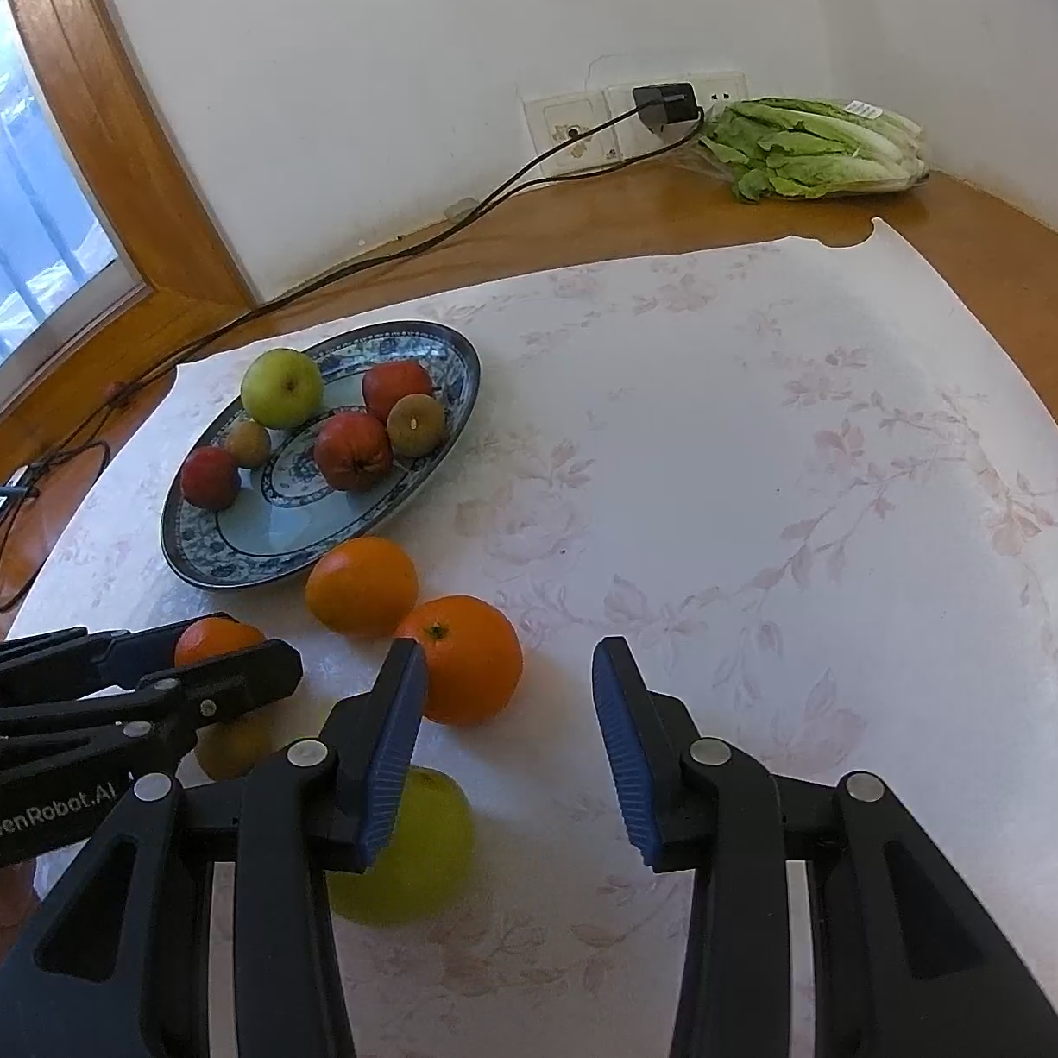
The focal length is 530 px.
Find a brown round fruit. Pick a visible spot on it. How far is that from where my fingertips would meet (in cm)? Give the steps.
Where the fingertips would meet: at (519, 666), depth ≈ 12.9 cm
Brown round fruit: at (418, 417), depth ≈ 20.1 cm
Forward = object depth - fingertip depth = 20.1 - 12.9 = 7.2 cm
Right of the fingertips ≈ -3.9 cm
Down from the fingertips ≈ -7.6 cm
Distance = sqrt(forward^2 + right^2 + down^2) = sqrt(7.2^2 + (-3.9)^2 + (-7.6)^2) = 11.2 cm
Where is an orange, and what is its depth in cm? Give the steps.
Position in the image: (470, 643)
Edges: (442, 598), (487, 718)
Span in pixels = sqrt((487 - 442)^2 + (718 - 598)^2) = 128 px
True span ≈ 3.4 cm
Depth = focal length * true span / span in pixels = 530 * 3.4 / 128 = 14.1 cm
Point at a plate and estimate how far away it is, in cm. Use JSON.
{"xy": [288, 518], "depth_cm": 21.8}
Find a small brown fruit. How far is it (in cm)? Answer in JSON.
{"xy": [250, 444], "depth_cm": 23.9}
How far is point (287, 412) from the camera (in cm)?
24.3
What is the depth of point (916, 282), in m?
0.203
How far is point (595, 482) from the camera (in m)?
0.187
